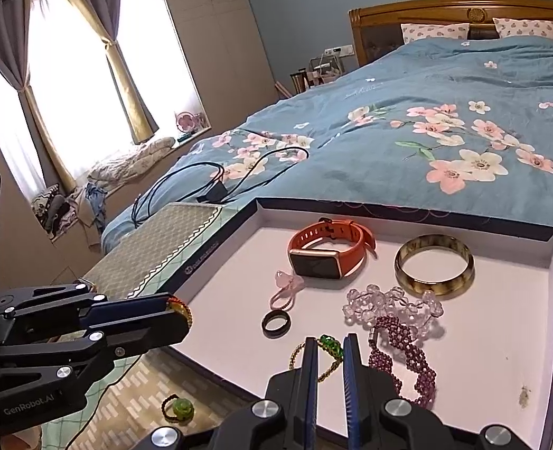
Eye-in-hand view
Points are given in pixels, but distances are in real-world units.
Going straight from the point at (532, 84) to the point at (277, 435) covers one hundred forty-six centimetres.
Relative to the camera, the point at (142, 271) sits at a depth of thirty-eight centimetres.
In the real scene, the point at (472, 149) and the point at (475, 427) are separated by fifty centimetres, point to point.
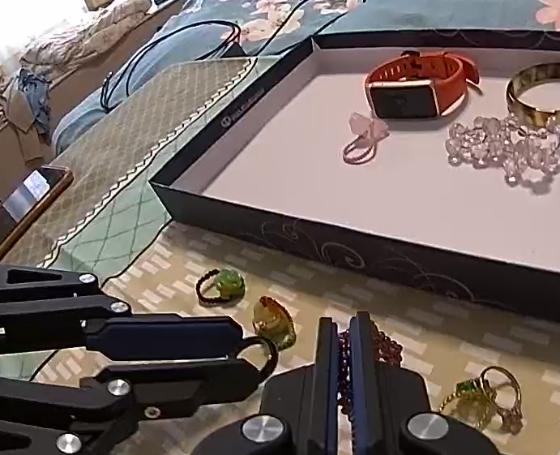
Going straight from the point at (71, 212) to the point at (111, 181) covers four centimetres.
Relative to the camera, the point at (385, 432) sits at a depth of eight centimetres.
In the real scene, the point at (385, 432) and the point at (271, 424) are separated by two centimetres, point to point.
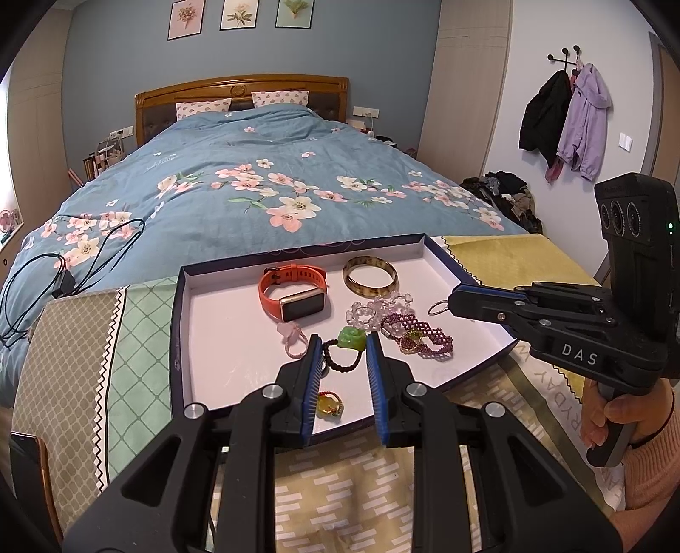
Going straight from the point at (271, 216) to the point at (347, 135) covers one hundred twenty-one centimetres.
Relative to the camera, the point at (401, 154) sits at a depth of one hundred twenty-one centimetres.
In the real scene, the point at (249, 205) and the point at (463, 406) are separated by fifty-two centimetres, point to point.
